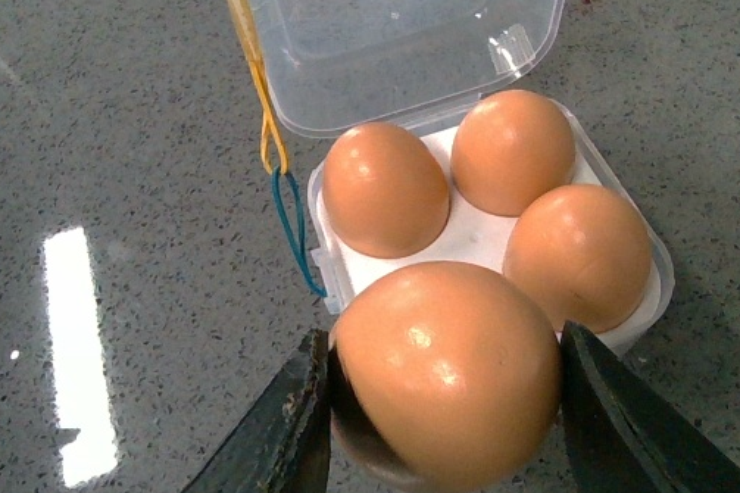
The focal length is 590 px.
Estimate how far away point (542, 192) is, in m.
0.190
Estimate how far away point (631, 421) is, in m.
0.075
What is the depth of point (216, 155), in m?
0.273
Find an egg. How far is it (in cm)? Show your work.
Pixel: (515, 143)
Edge pixels: (458, 187), (562, 115)
Size in pixels = √((562 − 458)² + (187 − 115)²) = 126 px
Physical size ≈ 4.2 cm
Distance = focal length × physical size ÷ size in pixels = 590 × 4.2 ÷ 126 = 19.7 cm
